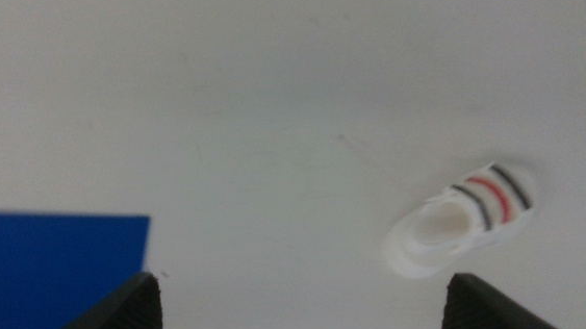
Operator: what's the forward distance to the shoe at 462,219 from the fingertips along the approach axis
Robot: 21.1 centimeters forward.
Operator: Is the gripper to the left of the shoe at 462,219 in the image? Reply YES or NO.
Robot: YES
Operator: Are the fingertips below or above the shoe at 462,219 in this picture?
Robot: Below.
